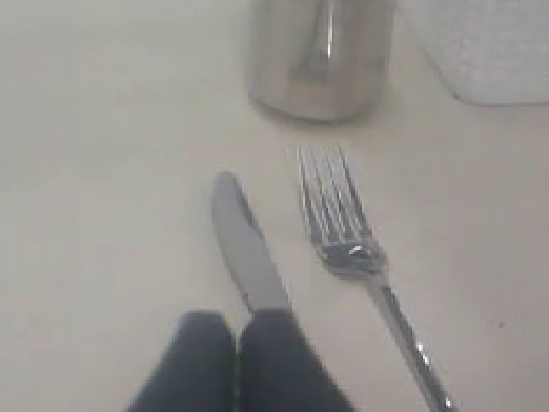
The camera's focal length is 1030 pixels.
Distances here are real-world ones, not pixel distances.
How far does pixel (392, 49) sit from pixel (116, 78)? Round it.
15 cm
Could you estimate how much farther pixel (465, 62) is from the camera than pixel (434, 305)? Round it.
10 cm
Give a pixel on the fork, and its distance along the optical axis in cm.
(396, 326), 38 cm
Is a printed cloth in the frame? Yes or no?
No
